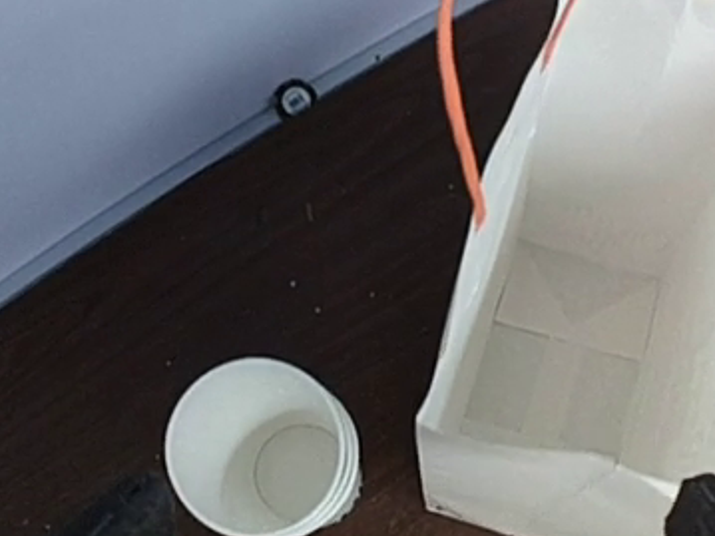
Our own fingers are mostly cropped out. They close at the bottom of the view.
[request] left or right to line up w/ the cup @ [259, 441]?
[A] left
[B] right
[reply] [A]
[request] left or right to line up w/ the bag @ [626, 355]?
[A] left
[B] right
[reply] [B]
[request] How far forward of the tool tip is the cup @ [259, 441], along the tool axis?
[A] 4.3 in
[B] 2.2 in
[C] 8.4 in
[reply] [C]
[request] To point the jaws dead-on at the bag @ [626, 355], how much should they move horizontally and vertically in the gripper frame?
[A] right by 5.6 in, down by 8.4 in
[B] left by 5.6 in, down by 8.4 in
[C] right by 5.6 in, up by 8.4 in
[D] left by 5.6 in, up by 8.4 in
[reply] [A]
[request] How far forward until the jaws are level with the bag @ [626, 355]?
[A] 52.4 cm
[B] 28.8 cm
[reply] [B]
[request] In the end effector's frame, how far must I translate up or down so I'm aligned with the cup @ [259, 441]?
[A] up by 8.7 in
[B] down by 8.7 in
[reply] [B]
